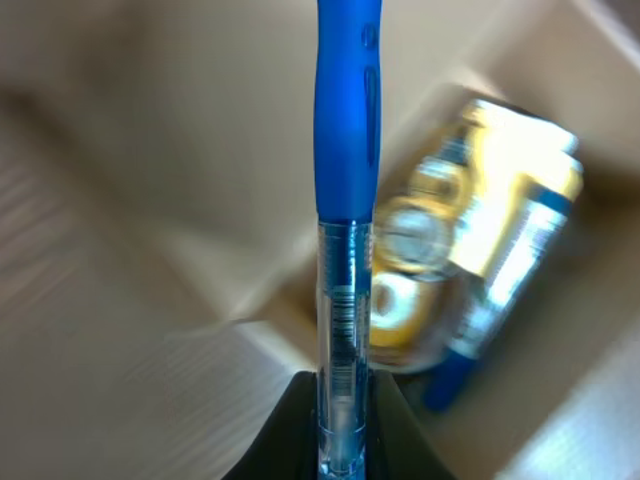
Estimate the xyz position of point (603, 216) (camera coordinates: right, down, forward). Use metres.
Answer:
(0.175, -0.014, 0.258)

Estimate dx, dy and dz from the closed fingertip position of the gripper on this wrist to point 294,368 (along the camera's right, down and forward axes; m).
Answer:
(-0.019, 0.048, 0.180)

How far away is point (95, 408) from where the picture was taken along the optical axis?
0.888 feet

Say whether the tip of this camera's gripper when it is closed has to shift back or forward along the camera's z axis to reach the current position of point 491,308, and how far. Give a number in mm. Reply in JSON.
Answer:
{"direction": "forward", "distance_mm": 136}

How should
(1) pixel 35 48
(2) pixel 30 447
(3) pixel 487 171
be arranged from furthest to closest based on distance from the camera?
1. (2) pixel 30 447
2. (1) pixel 35 48
3. (3) pixel 487 171

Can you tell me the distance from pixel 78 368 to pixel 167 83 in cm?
18.0

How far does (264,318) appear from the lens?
0.891 ft

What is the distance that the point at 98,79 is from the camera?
0.831 ft

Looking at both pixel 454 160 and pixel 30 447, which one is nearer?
pixel 454 160

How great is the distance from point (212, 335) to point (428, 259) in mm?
139

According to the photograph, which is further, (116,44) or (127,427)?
(127,427)

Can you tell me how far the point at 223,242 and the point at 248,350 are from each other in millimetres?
69

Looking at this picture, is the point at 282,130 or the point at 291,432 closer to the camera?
the point at 291,432

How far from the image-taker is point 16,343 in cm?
26.4

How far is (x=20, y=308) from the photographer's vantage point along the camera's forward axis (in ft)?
0.861

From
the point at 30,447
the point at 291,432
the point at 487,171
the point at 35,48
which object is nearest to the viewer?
the point at 291,432

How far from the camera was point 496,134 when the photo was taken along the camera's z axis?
0.222m

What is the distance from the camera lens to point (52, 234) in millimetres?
260

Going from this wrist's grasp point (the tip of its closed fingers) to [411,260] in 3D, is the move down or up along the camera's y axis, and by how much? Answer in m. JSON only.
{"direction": "up", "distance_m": 0.023}

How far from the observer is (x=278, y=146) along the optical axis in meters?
0.262

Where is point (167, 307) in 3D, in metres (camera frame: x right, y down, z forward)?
(-0.093, 0.041, 0.268)

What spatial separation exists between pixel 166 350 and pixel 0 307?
0.099 meters

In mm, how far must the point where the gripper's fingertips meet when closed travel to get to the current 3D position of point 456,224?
155

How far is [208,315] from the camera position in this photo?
269 mm

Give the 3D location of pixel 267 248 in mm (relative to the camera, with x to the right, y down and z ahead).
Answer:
(-32, 5, 268)

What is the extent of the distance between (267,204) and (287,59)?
8.7 cm

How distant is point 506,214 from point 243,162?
15.3cm
